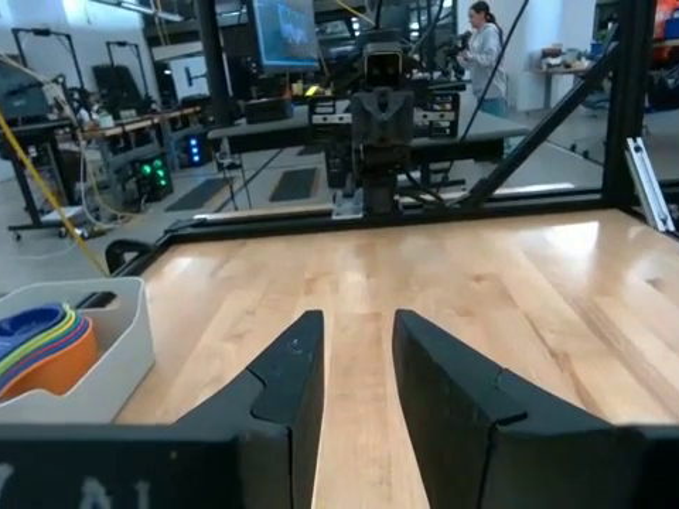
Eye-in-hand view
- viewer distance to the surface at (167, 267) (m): 0.69
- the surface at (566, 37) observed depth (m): 4.74
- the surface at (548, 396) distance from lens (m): 0.07
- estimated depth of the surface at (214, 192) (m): 4.33
